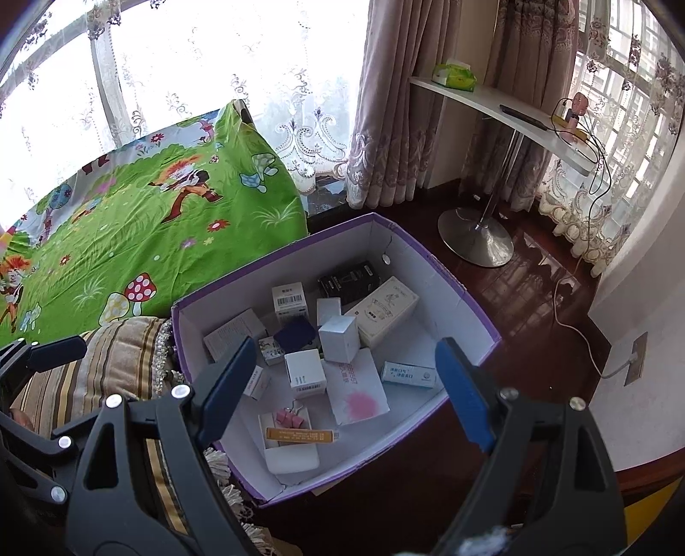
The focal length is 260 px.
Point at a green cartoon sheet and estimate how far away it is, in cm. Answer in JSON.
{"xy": [150, 214], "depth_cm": 38.1}
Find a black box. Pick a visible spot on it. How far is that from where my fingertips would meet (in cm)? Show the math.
Where the fingertips would meet: at (348, 338), depth ≈ 12.9 cm
Black box: at (349, 280), depth ≈ 38.1 cm
Forward = object depth - fingertip depth = 38.1 - 12.9 = 25.2 cm
Right of the fingertips ≈ 0.3 cm
Down from the fingertips ≈ -1.5 cm
Distance = sqrt(forward^2 + right^2 + down^2) = sqrt(25.2^2 + 0.3^2 + (-1.5)^2) = 25.2 cm
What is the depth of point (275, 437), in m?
0.243
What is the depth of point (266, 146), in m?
0.410
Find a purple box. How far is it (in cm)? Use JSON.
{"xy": [274, 261], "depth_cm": 32.0}
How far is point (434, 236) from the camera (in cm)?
123.5
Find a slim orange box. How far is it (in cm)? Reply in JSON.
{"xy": [300, 435], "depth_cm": 24.0}
